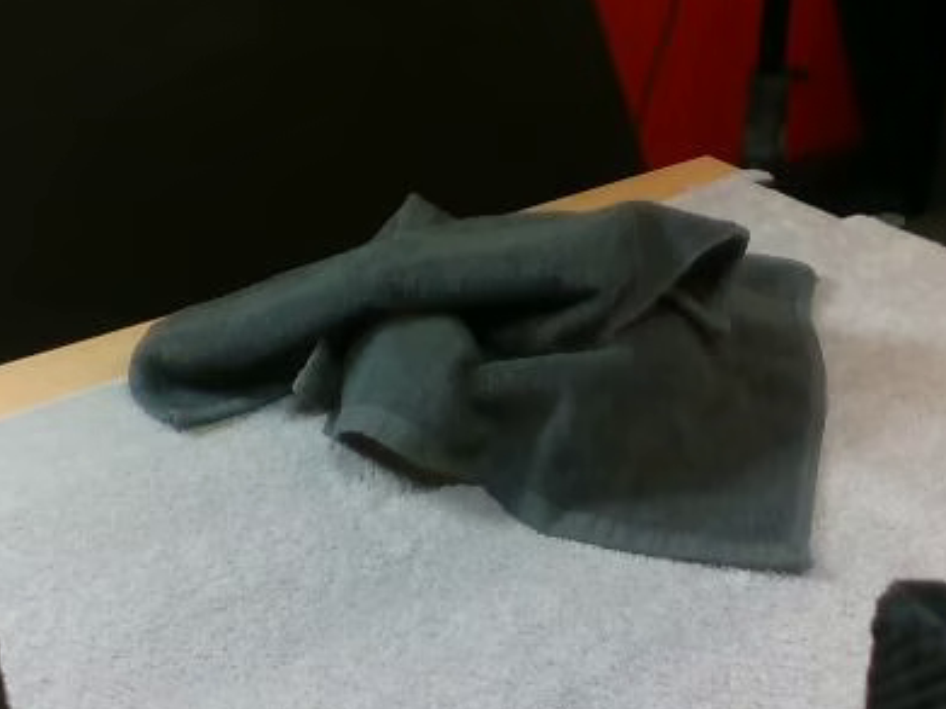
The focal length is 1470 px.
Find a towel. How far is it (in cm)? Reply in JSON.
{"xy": [535, 366], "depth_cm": 64.4}
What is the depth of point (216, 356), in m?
0.729
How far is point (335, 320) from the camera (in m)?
0.700
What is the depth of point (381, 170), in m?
1.194
